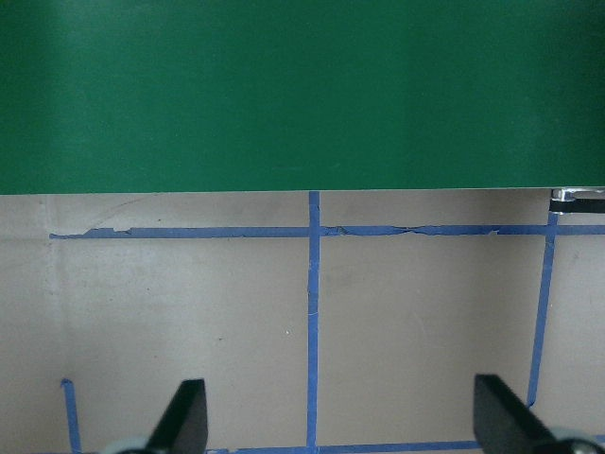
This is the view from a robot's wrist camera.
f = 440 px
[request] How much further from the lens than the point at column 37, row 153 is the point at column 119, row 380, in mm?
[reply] My estimate is 114 mm.
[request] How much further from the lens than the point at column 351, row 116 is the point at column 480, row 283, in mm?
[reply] My estimate is 107 mm.
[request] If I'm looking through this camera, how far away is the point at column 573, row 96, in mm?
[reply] That's 341 mm.
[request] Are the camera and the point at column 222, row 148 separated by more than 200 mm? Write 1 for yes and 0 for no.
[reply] 1
